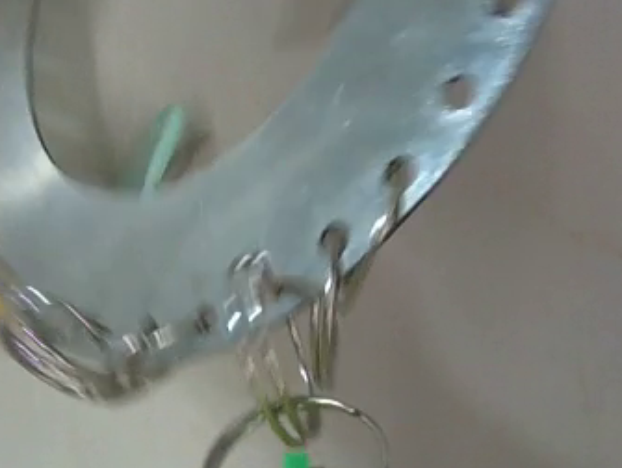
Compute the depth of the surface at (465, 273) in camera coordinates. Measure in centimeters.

The depth of the surface at (465, 273) is 20.9cm.

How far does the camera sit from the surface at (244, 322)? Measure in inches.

The camera sees the surface at (244, 322) at a depth of 4.8in.

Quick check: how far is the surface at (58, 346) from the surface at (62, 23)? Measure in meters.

Between the surface at (58, 346) and the surface at (62, 23), the distance is 0.078m.

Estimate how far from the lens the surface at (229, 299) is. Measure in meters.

In camera coordinates, the surface at (229, 299) has a depth of 0.125m.

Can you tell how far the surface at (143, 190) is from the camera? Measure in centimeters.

The surface at (143, 190) sits 17.5cm from the camera.

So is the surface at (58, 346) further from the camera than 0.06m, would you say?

Yes.

